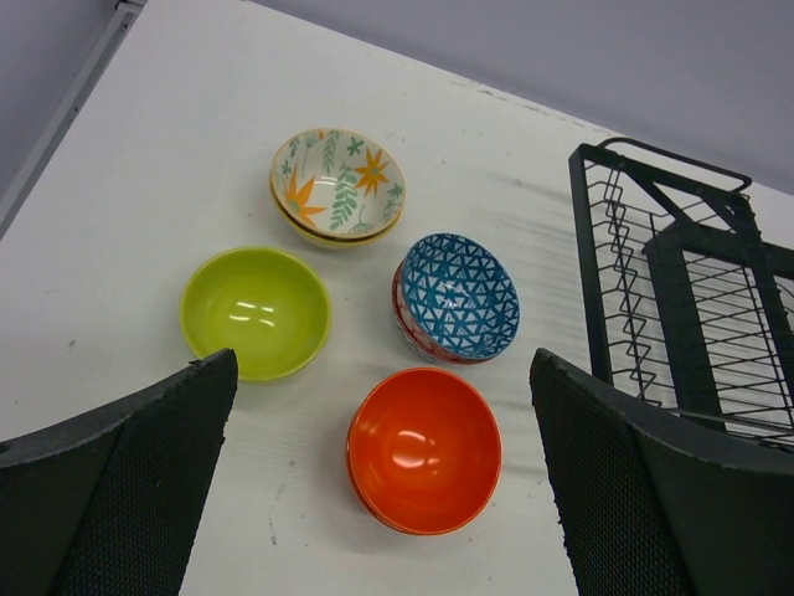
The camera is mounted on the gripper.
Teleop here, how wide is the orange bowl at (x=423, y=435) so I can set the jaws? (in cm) roughly 11 centimeters
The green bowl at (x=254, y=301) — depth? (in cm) roughly 40 centimeters
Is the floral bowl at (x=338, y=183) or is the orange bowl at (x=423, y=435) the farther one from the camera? the floral bowl
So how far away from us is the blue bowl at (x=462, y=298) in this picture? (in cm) roughly 46 centimeters
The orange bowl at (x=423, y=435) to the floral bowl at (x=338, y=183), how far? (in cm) roughly 26 centimeters
